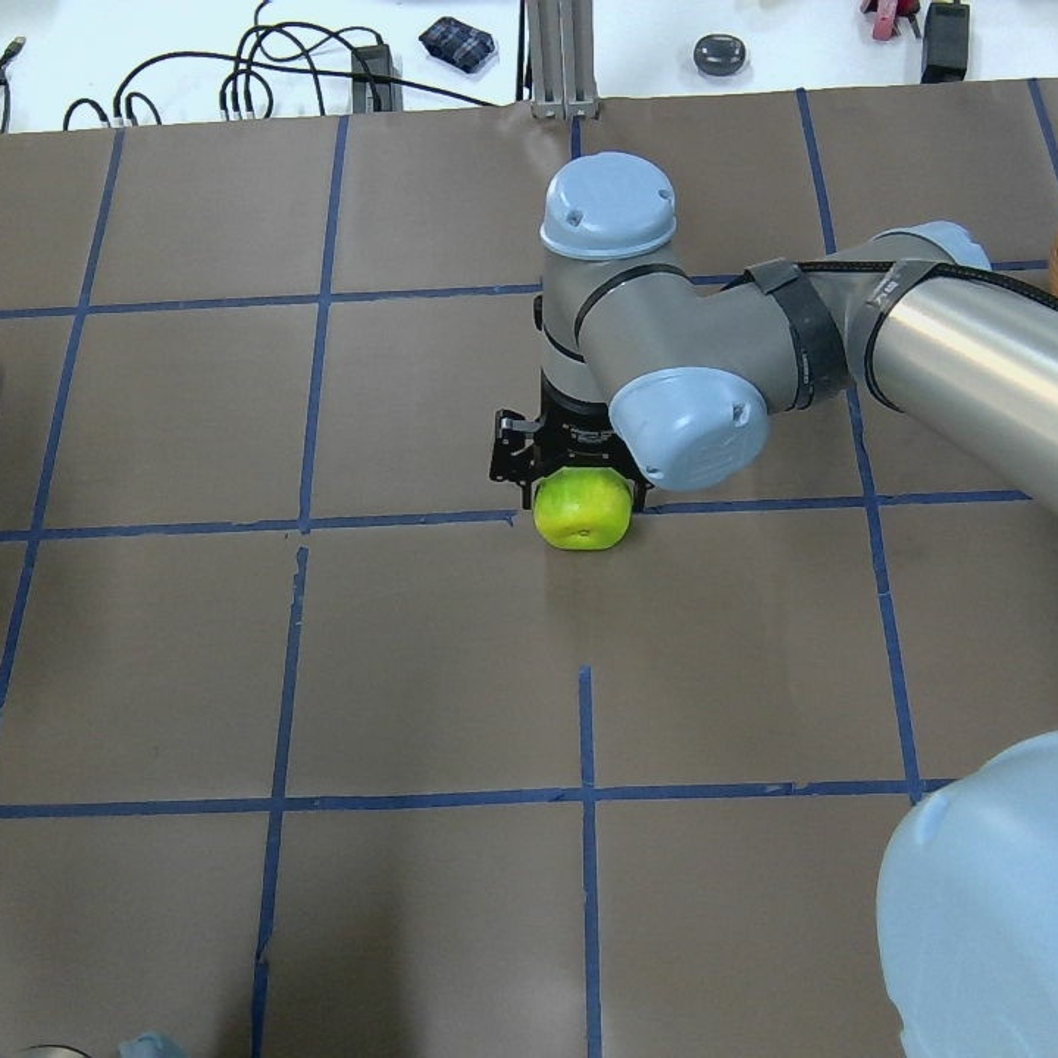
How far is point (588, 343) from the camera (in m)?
0.582
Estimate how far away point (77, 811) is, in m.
0.801
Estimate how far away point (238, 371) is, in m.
0.967
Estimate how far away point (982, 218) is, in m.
0.987
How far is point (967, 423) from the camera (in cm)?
46.2
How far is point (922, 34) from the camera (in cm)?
119.3
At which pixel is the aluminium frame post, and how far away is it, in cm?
(562, 47), 99.1 cm
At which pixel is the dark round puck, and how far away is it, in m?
(719, 53), 1.177 m
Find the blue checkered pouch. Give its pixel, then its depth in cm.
(468, 47), 120.8 cm
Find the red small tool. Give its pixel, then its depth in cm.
(883, 15), 120.5 cm
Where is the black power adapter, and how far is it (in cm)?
(947, 25), 117.6 cm
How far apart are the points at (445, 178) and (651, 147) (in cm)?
21.2
